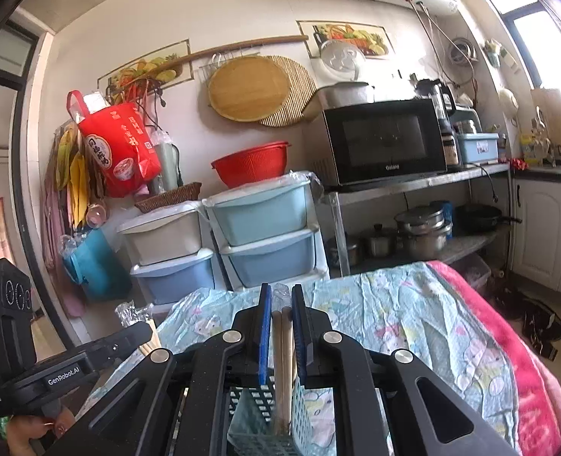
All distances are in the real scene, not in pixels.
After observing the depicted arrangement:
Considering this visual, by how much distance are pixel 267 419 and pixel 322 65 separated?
1333 mm

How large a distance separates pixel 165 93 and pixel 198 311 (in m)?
1.000

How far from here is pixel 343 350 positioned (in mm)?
67

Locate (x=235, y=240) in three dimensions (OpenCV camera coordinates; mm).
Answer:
(-145, 39, 735)

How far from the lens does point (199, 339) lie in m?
0.465

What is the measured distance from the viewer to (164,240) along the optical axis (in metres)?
0.717

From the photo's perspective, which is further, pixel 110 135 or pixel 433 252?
pixel 433 252

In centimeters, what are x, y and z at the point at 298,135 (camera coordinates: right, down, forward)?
(8.4, -42.7, 101.5)

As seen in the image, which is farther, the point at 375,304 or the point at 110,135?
the point at 110,135

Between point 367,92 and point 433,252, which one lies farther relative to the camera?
point 433,252

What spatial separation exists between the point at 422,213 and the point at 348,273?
18.11 inches

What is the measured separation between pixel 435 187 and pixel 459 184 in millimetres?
252

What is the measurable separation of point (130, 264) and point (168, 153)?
59.0 cm

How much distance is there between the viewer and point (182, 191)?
74.9 cm

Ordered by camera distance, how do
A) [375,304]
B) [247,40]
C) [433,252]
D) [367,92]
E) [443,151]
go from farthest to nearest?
[247,40] > [433,252] > [367,92] > [443,151] > [375,304]

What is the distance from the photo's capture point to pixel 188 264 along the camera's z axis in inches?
28.36

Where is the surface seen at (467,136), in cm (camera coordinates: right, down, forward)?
(89.6, -44.9, 78.6)

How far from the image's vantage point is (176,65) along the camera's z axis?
0.879 meters

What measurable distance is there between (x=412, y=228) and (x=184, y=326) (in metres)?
0.854

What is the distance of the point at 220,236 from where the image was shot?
30.15 inches

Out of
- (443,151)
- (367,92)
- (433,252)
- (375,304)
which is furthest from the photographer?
(433,252)

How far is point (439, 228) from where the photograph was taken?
76.9 cm

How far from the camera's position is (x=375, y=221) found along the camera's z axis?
1115mm
